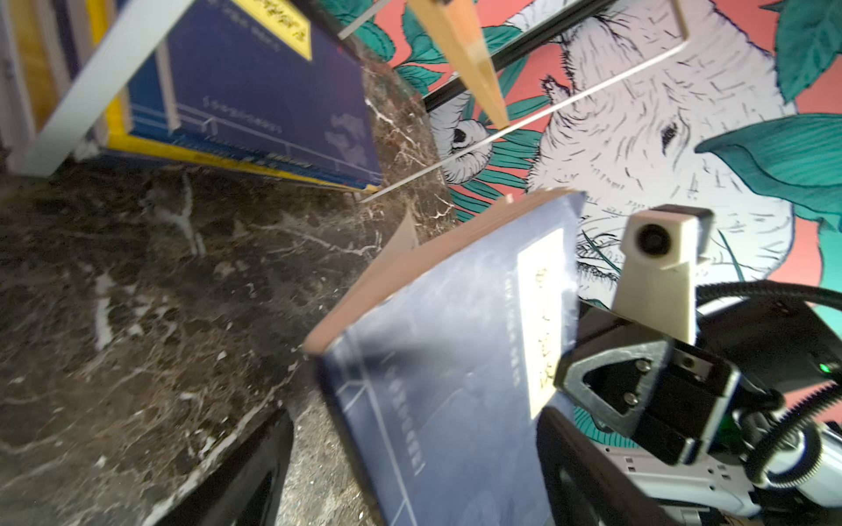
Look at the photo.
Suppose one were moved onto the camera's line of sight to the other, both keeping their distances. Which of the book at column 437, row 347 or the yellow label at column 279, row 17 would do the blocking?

the book

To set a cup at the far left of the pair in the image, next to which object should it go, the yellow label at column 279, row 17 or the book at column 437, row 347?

the yellow label

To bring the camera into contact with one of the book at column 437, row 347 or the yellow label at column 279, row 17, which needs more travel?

the yellow label

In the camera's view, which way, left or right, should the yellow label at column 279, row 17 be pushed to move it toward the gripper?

right

